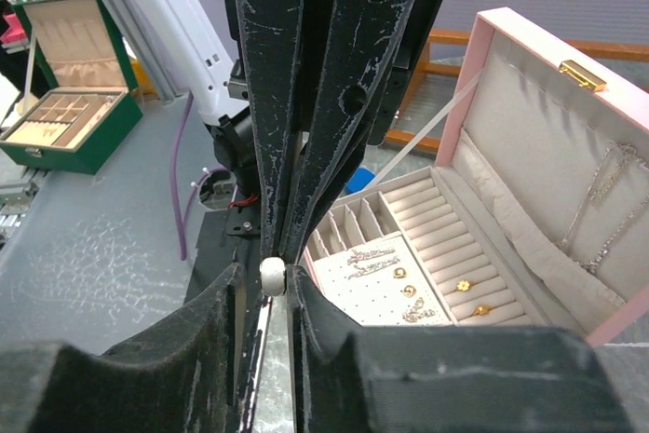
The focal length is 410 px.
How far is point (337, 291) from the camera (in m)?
0.394
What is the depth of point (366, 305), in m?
0.380
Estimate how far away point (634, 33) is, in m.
0.450
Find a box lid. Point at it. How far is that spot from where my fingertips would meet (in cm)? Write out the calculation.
Where the fingertips would meet: pixel (266, 272), depth ≈ 14.9 cm
Box lid: pixel (534, 129), depth ≈ 32.4 cm
Forward = object depth − fingertip depth = 32.4 − 14.9 = 17.5 cm
Right of the fingertips ≈ 21.0 cm
Down from the fingertips ≈ -9.3 cm
Distance = √(forward² + right² + down²) = √(17.5² + 21.0² + (-9.3)²) = 28.9 cm
